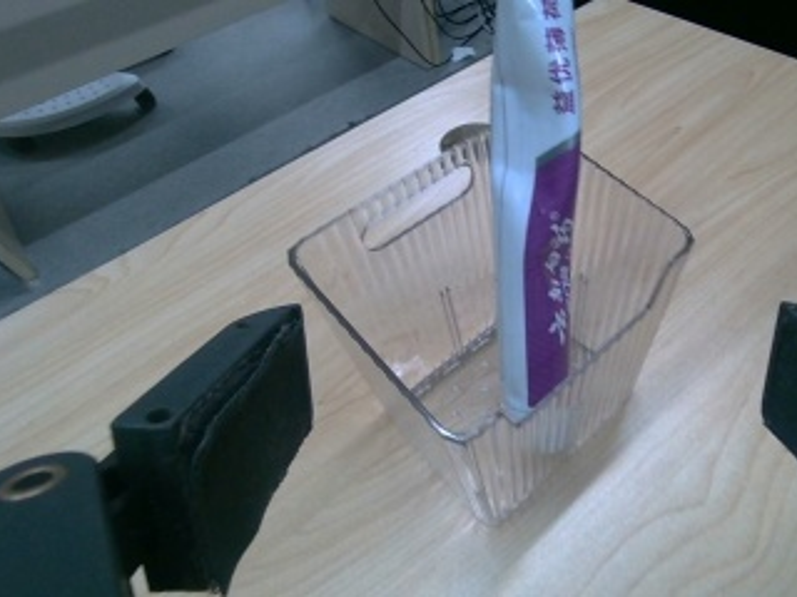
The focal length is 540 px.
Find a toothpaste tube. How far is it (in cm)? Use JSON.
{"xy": [534, 150], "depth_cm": 19.7}
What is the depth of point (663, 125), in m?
0.391
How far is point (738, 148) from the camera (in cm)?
36.9
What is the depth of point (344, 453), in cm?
25.7
